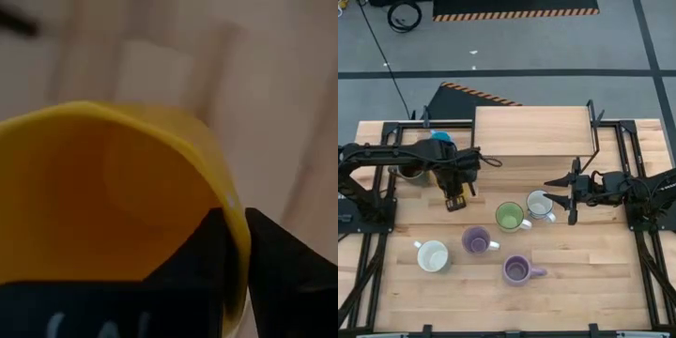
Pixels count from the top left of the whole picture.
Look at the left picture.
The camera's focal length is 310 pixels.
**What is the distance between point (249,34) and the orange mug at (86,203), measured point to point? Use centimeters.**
They're about 13.7 cm apart.

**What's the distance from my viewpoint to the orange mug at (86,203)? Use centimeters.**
It's 16.1 cm away.

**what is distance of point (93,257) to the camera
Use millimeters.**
Close to 145 mm.

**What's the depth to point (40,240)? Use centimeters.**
It's about 13.4 cm away.

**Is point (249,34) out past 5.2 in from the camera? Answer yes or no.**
yes

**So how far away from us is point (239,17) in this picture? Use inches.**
Maybe 7.1 in.

